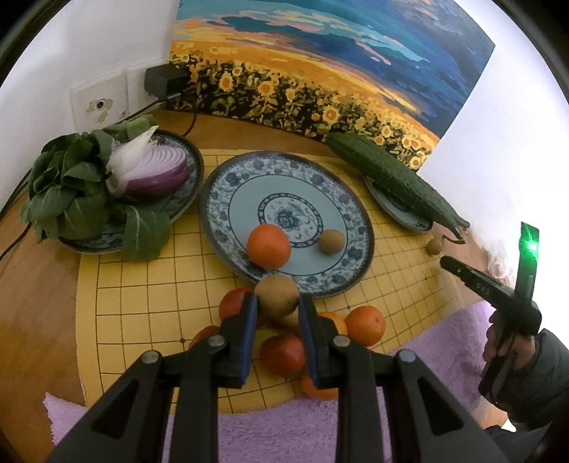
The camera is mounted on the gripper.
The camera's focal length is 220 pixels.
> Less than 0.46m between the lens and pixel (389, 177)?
Yes
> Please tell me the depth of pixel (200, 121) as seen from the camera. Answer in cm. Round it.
30cm from the camera.
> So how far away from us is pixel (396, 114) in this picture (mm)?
About 278mm.
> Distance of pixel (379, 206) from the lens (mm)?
I'd estimate 285mm.
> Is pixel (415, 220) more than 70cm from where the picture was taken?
No
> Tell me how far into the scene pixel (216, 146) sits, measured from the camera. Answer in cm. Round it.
Pixel (216, 146) sits about 27cm away.
